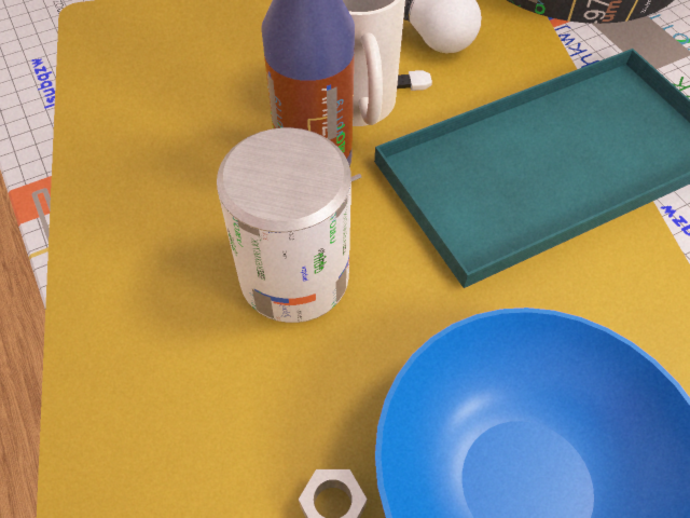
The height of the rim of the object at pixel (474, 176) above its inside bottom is 15 mm.
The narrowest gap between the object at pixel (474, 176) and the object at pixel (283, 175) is 61 mm.
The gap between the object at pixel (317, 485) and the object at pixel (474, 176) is 149 mm.
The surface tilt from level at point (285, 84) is 90 degrees.
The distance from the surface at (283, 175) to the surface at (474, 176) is 194 mm.
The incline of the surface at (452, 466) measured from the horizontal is 8 degrees.
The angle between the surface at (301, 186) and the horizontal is 0 degrees.
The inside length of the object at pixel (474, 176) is 243 mm.
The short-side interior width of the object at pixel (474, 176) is 123 mm.
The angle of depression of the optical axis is 57 degrees.
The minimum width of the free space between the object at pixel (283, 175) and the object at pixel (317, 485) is 99 mm.
